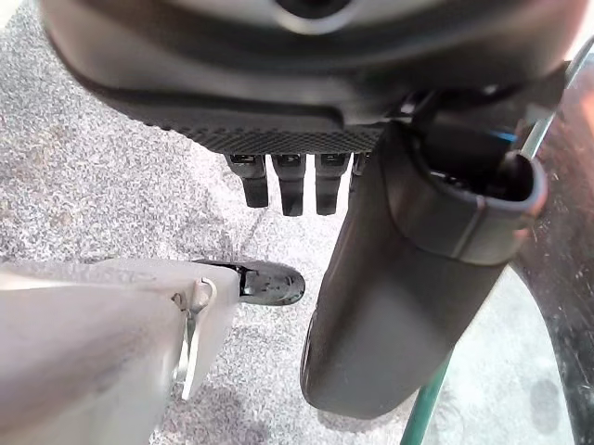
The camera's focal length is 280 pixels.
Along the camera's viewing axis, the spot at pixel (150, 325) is 0.14 m out.
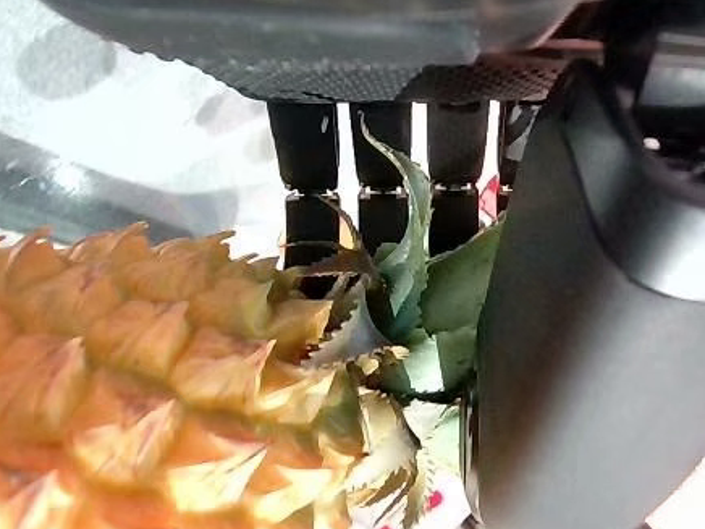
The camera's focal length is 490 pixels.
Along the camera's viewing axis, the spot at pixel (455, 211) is 0.15 m out.
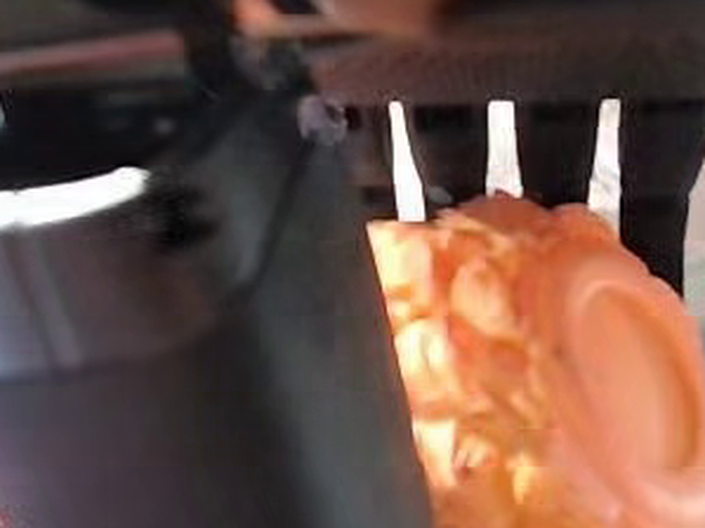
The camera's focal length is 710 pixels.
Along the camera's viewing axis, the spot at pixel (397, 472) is 0.07 m out.
